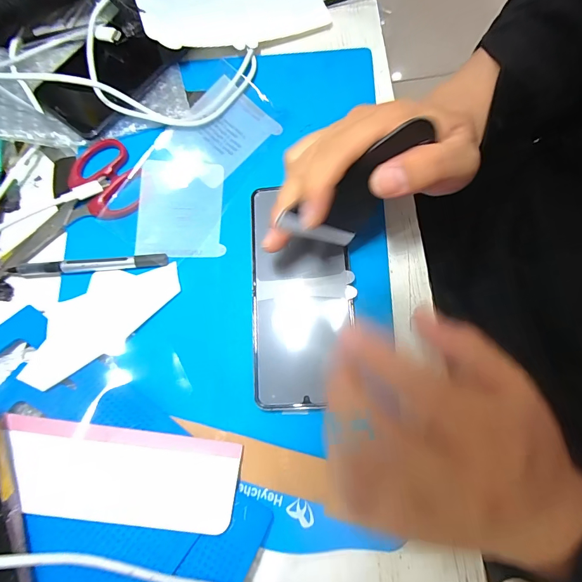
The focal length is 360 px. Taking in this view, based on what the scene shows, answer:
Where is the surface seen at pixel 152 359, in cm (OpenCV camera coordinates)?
(-9.9, 4.9, 25.9)

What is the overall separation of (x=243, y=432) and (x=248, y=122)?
0.803ft

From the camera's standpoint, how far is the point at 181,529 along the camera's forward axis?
0.697 feet

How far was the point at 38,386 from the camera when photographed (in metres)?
0.24

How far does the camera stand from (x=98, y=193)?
0.29 metres

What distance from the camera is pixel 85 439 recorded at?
22.9cm

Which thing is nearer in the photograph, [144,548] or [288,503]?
[144,548]

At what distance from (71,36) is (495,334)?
47.7cm

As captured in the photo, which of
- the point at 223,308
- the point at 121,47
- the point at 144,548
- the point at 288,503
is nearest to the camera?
the point at 144,548

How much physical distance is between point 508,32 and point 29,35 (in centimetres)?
40.7

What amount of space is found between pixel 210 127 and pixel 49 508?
0.939ft

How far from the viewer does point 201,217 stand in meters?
0.29

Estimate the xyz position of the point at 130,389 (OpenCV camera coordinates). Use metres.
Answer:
(-0.110, 0.068, 0.249)

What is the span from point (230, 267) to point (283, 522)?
17.6 cm

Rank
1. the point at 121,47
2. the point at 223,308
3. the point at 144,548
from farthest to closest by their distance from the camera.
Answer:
1. the point at 121,47
2. the point at 223,308
3. the point at 144,548

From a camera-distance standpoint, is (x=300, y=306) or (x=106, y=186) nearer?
(x=300, y=306)

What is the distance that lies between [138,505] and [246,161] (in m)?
0.25

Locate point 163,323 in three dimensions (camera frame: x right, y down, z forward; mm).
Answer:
(-94, 24, 267)

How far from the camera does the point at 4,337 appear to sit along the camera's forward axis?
0.847ft

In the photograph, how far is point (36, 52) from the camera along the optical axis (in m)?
0.32

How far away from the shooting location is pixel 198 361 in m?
0.26

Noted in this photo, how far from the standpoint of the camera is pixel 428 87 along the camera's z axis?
1.24m

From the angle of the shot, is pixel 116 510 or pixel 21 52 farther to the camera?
pixel 21 52
